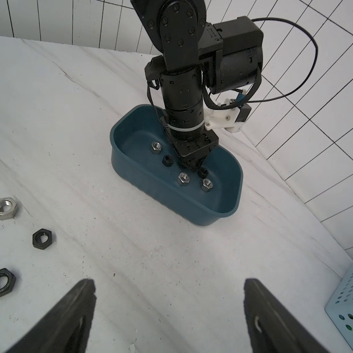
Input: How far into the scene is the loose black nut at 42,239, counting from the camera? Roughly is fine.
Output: 26 cm
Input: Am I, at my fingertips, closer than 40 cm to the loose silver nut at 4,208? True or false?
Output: true
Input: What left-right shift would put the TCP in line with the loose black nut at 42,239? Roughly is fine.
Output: left: 17 cm
